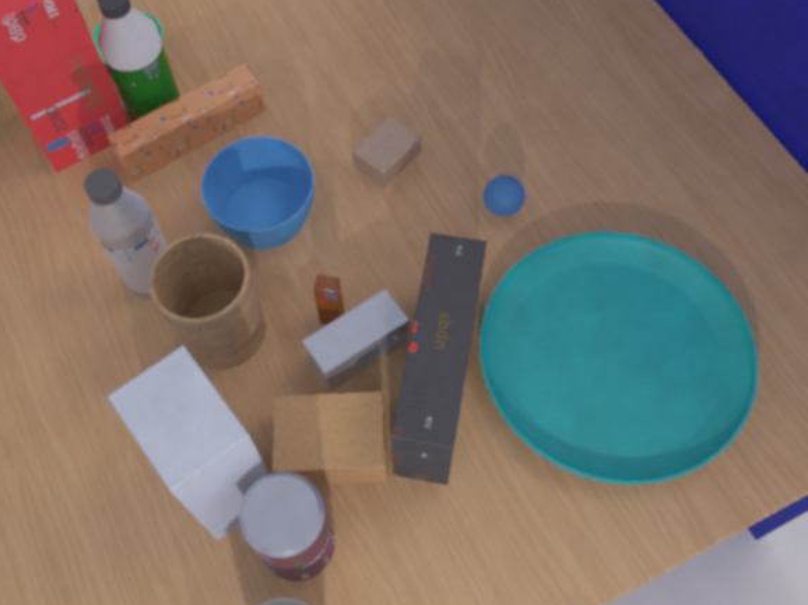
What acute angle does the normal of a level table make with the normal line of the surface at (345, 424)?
About 0°

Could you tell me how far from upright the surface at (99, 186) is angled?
About 90°

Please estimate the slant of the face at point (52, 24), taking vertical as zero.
About 0°

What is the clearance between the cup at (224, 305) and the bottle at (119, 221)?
About 0.03 meters

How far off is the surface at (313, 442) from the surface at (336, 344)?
About 0.09 meters

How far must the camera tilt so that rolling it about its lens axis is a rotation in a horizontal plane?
About 26°

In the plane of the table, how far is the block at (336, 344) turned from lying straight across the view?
About 35°

